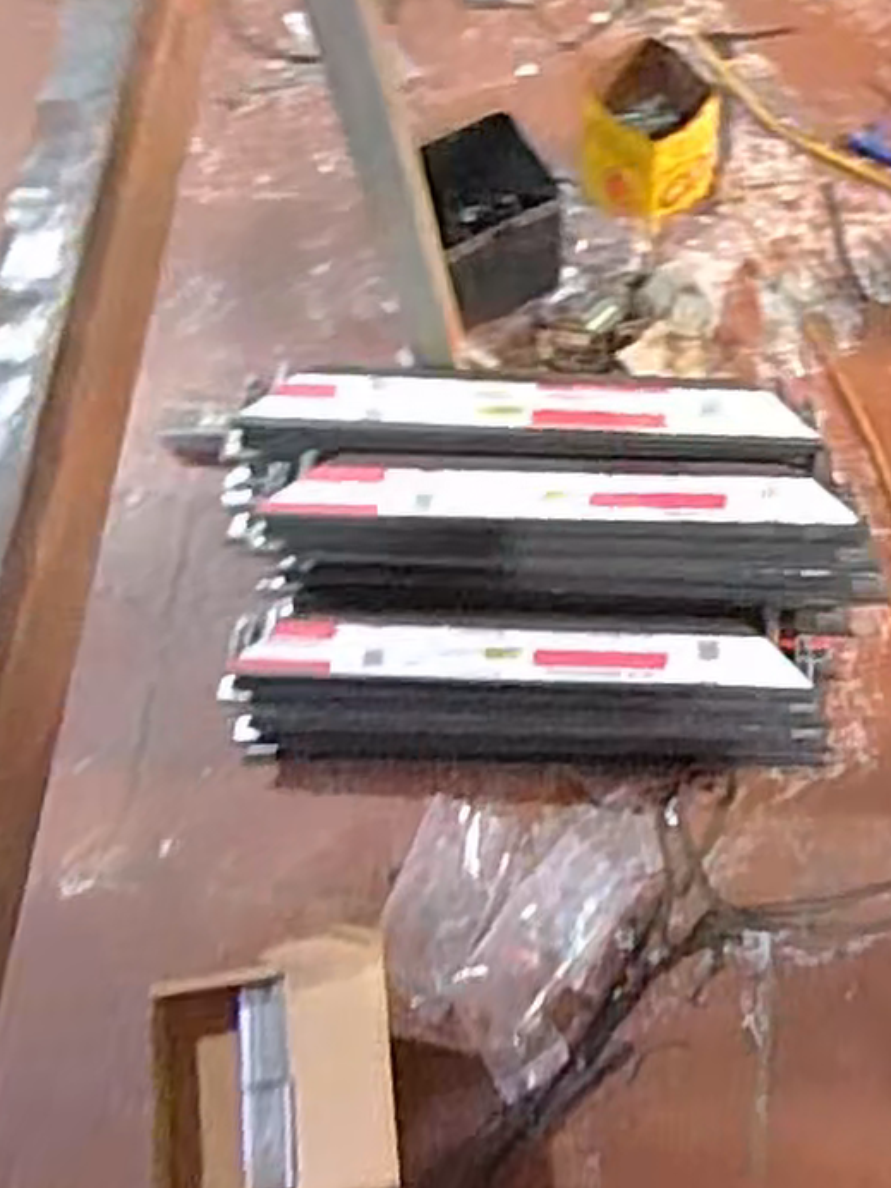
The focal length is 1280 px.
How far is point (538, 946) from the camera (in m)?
1.185
